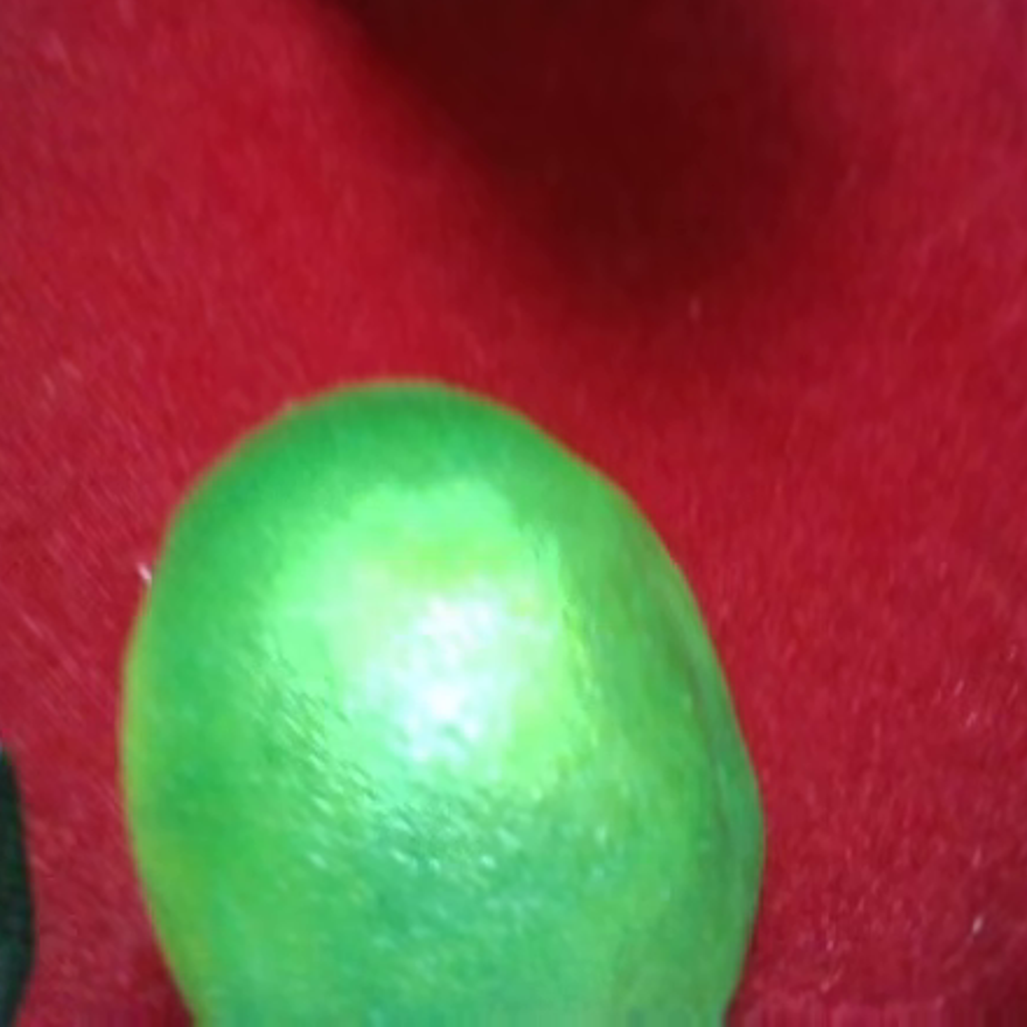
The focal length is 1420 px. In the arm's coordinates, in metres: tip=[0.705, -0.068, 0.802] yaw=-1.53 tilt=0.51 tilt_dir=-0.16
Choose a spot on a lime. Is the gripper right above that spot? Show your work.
Lime: at (444, 724)
Going straight down, the gripper lands at: (551, 816)
Offset right in the image ≈ -0.010 m
Offset up in the image ≈ 0.008 m
Image right, in the arm's axes = (cos(yaw), sin(yaw)) = (cos(-1.53), sin(-1.53)) = (0.041, -0.999)
Image up, in the arm's axes = (-sin(yaw), cos(yaw)) = (0.999, 0.041)
Move = offset right × image right + offset up × image up = -0.010 × (0.041, -0.999) + 0.008 × (0.999, 0.041) = (0.008, 0.010) m
Target = tip + move = (0.705, -0.068) + (0.008, 0.010) = (0.713, -0.058) m
Distance to move = √(0.008² + 0.010²) = 0.013 m
Lined up (within 0.02 m)? 0.013 < 0.02, so yes
